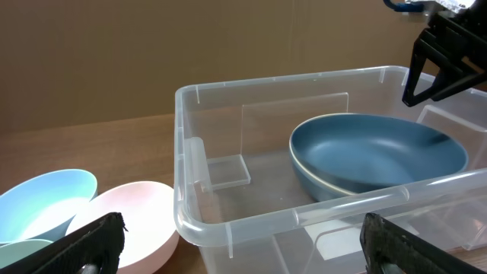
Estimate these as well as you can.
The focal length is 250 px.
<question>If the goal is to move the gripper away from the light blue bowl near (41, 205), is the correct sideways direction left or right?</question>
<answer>right</answer>
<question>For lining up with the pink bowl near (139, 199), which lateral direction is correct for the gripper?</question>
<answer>left</answer>
